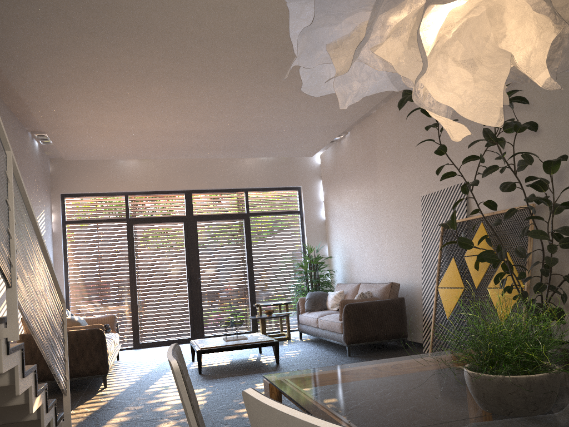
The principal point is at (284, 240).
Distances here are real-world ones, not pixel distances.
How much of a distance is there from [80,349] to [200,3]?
3889 millimetres

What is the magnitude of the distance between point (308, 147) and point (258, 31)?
14.5 feet

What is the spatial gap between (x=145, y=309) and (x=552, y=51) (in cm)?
862

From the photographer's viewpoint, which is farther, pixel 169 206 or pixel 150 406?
pixel 169 206

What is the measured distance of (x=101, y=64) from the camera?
506cm

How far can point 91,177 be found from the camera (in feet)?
29.5

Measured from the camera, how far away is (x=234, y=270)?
31.8 ft

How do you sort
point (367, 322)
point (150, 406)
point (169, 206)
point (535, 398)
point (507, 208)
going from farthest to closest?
1. point (169, 206)
2. point (367, 322)
3. point (507, 208)
4. point (150, 406)
5. point (535, 398)

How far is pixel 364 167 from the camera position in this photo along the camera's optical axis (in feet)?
26.8

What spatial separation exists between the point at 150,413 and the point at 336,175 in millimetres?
6126

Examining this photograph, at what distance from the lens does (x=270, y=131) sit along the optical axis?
783cm

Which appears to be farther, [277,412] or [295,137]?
[295,137]

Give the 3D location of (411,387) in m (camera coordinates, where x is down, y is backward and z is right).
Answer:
(0.49, -1.62, 0.42)

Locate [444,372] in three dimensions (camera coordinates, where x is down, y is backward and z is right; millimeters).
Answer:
(486, -1819, 590)

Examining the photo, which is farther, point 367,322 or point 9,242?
point 367,322

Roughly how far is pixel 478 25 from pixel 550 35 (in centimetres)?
25

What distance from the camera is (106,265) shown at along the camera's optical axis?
908 centimetres

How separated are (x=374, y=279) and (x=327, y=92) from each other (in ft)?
21.6

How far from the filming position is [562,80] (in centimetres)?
423

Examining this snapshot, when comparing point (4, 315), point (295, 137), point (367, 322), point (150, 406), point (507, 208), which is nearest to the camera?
point (150, 406)

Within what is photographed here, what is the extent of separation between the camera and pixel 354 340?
21.2 feet

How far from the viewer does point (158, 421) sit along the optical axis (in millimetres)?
4067

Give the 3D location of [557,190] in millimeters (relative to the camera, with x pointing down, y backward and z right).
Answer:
(-439, -4353, 2412)
